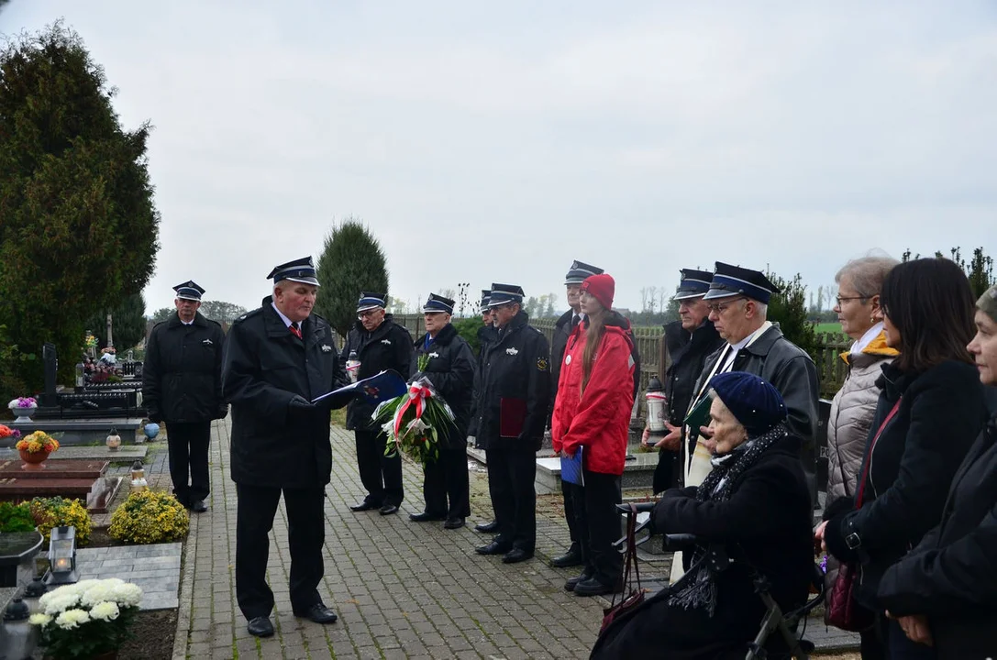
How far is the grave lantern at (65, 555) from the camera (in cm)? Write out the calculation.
Endpoints: (63, 525), (63, 584)
Actual size ≈ 38.2 cm
Size in the image = 584 − 525 = 59 px
Focal length ≈ 900 px
Depth = focal length × actual size ÷ size in the image = 900 × 38.2 ÷ 59 = 582.7 cm
